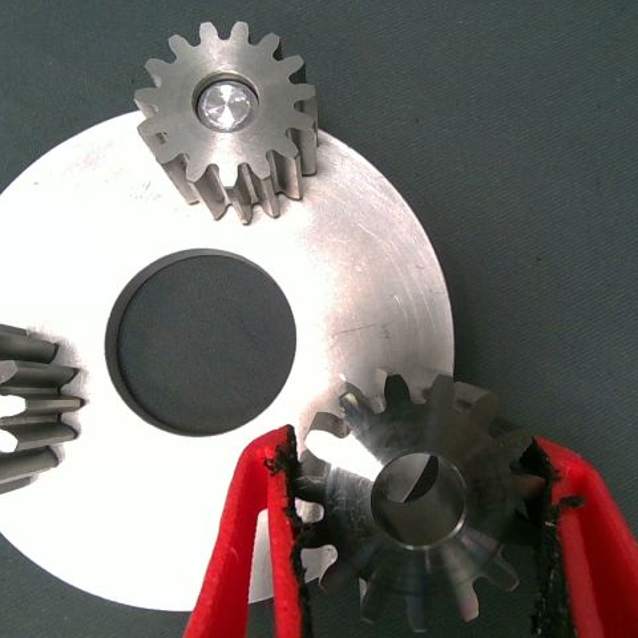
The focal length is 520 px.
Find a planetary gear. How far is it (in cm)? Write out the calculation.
Position in the image: (230, 109)
Opposite edges: (142, 122), (317, 122)
Size in pixels = 317 − 142 = 175 px
True size ≈ 3.9 cm
Distance from the camera = focal length × true size / size in pixels = 520 × 3.9 / 175 = 11.6 cm
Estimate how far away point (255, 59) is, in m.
0.119
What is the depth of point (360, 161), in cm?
14.6
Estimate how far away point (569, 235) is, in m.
0.156
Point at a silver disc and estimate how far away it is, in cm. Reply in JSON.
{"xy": [124, 519], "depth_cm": 13.0}
